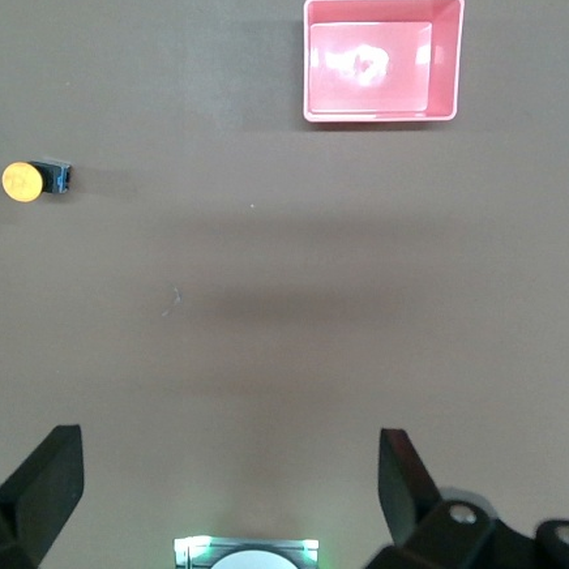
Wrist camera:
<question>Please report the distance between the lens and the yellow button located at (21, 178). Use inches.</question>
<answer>About 19.5 inches.</answer>
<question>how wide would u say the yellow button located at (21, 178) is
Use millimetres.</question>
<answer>40 millimetres wide.</answer>
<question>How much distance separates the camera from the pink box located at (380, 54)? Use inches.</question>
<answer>Roughly 20.7 inches from the viewpoint.</answer>
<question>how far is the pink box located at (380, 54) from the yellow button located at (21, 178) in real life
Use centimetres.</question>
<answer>Close to 38.5 centimetres.</answer>
